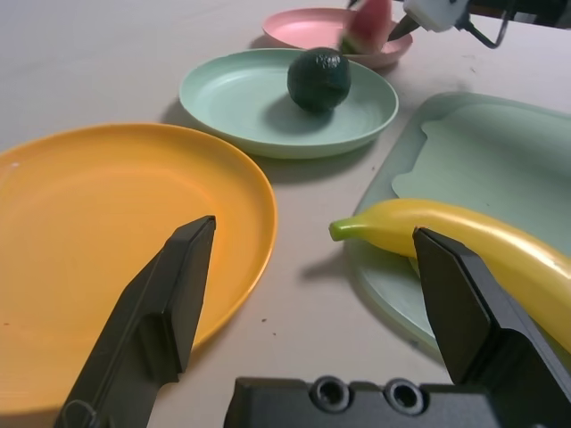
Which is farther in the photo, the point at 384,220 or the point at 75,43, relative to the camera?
the point at 75,43

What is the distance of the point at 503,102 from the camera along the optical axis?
372 millimetres

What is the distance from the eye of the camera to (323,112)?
12.94 inches

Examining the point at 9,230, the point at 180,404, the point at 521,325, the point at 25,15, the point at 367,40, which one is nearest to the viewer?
the point at 521,325

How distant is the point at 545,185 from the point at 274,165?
8.13 inches

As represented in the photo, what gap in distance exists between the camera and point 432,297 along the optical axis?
11.0cm

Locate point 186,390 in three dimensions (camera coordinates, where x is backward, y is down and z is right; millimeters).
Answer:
(-152, 76, -43)

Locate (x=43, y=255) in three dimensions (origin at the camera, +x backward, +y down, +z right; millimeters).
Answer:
(-195, 22, -136)

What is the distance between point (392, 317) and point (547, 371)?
0.373ft

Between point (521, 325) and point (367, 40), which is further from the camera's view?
point (367, 40)

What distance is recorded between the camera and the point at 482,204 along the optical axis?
0.807 feet

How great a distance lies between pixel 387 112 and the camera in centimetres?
30.5

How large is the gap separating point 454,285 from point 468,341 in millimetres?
15

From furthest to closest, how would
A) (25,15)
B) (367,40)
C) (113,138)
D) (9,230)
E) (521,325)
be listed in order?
1. (25,15)
2. (367,40)
3. (113,138)
4. (9,230)
5. (521,325)

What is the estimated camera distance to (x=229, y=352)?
0.165 meters

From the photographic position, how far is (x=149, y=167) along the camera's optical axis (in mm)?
255

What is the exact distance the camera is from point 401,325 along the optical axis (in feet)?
0.580

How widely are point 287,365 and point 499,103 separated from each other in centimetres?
36.0

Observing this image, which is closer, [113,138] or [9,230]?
[9,230]

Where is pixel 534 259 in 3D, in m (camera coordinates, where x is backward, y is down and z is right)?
(-0.166, 0.021, 0.118)

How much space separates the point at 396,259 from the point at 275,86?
0.771ft

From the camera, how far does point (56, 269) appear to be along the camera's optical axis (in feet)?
0.622

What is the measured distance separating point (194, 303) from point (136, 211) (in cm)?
14.4
